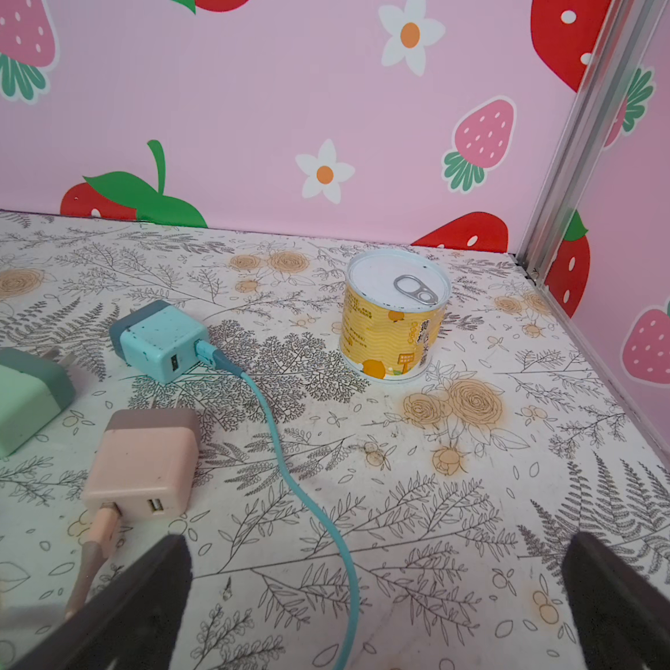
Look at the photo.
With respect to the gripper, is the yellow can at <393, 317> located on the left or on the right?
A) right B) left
A
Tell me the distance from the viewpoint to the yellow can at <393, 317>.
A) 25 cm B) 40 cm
A
